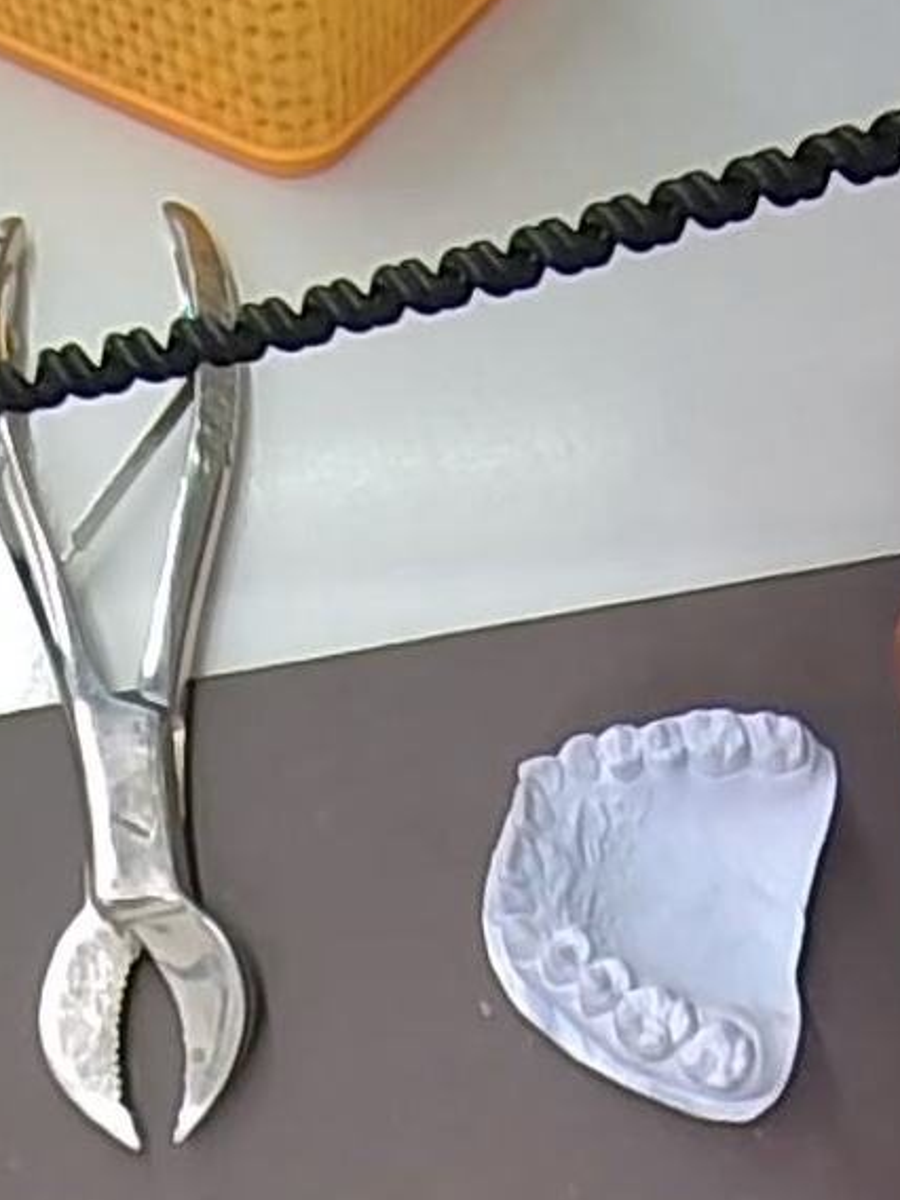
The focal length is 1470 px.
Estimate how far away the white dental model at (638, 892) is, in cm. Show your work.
Edge pixels: (707, 708), (705, 1122)
Physical size ~ 6.7 cm
Apparent size = sqrt((707 - 705)**2 + (1122 - 708)**2) = 414 px
Depth = focal length * physical size / apparent size = 1470 * 6.7 / 414 = 23.8 cm
